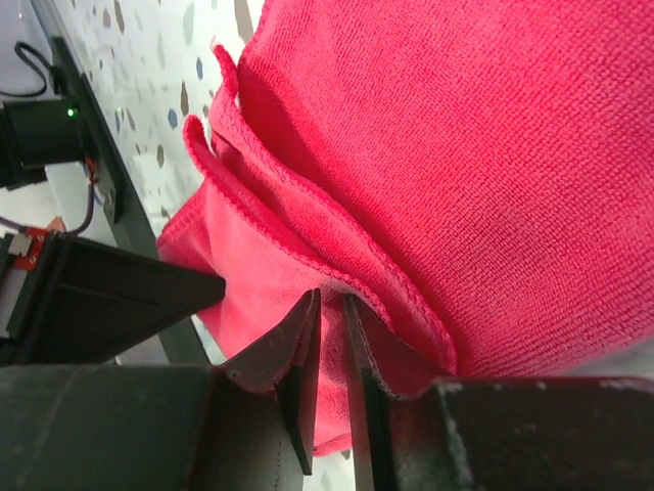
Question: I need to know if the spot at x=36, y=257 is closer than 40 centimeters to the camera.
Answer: yes

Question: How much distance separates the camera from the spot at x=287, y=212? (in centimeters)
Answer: approx. 15.1 centimeters

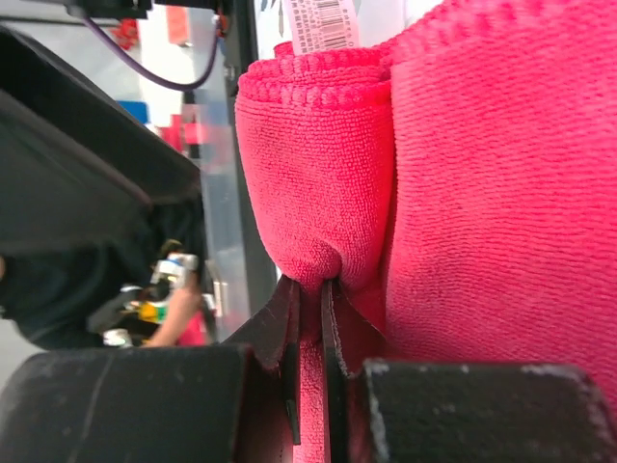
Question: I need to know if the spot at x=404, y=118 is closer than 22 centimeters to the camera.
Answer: yes

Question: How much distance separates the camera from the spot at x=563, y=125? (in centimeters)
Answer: approx. 6.8 centimeters

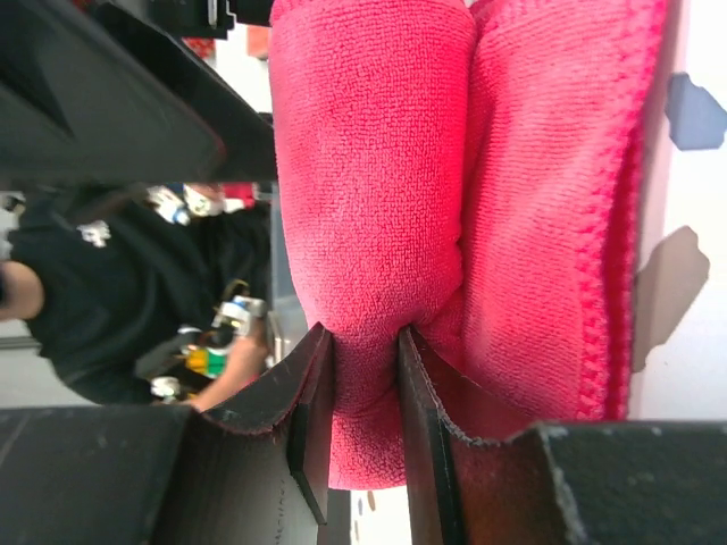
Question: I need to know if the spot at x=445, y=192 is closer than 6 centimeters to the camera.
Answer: no

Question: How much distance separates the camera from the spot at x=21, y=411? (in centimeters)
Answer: approx. 3.4 centimeters

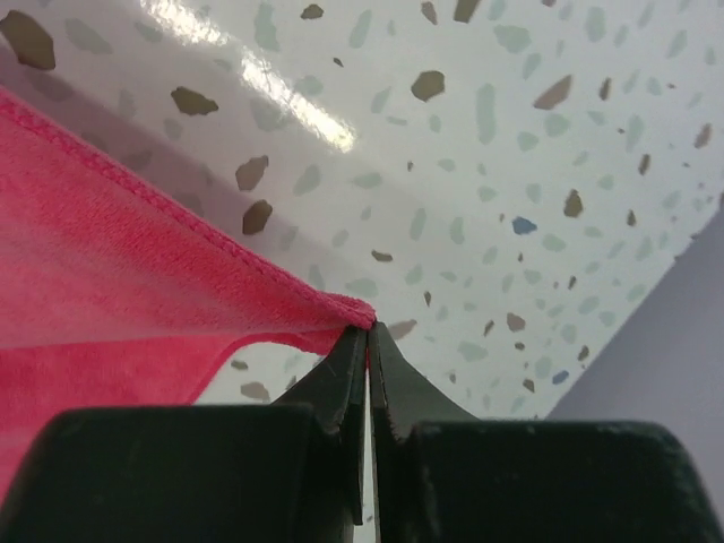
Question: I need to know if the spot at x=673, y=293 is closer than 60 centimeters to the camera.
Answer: yes

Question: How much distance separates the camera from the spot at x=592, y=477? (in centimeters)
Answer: approx. 3.1 centimeters

